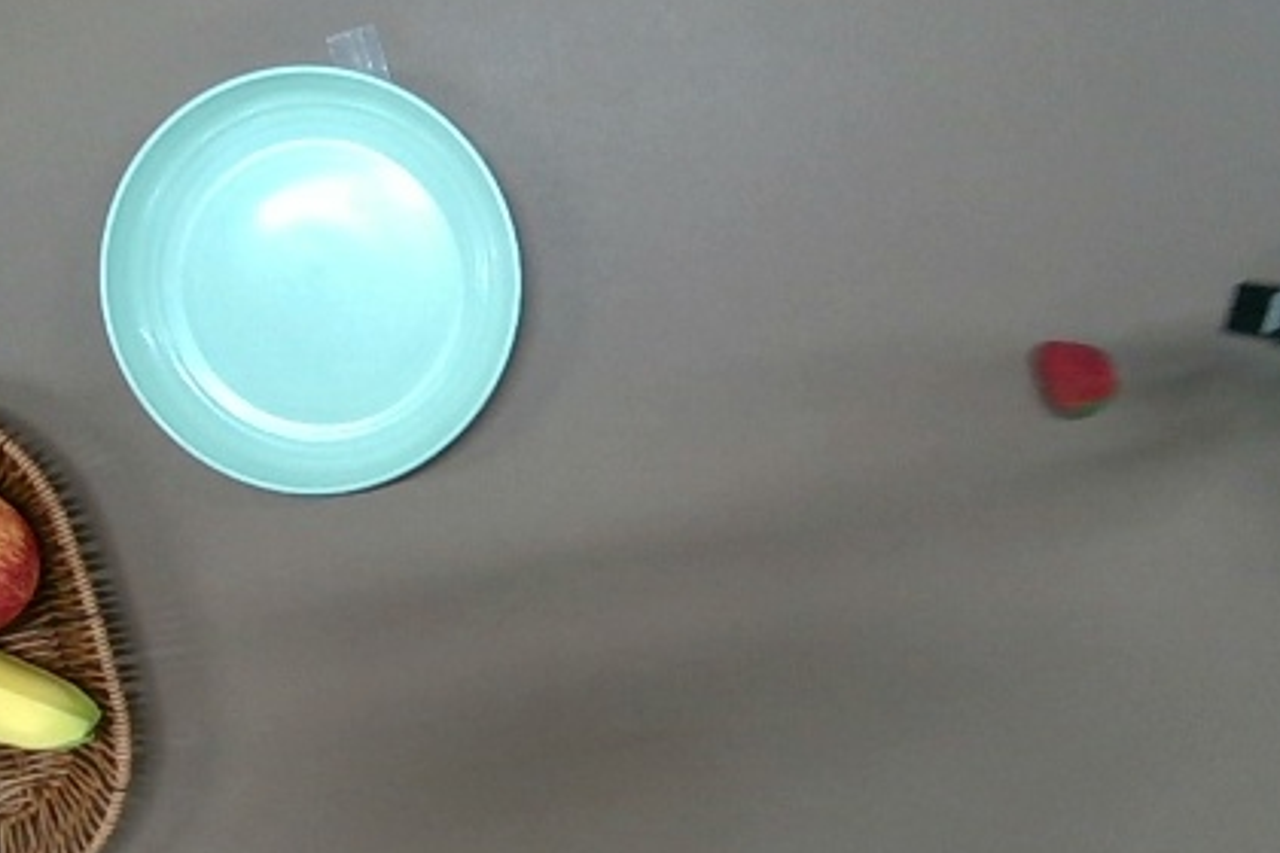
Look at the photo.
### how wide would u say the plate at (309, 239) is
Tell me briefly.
About 19.7 cm across.

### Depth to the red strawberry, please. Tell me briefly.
Maybe 55.5 cm.

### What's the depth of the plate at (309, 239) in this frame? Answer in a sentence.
It's about 56.6 cm away.

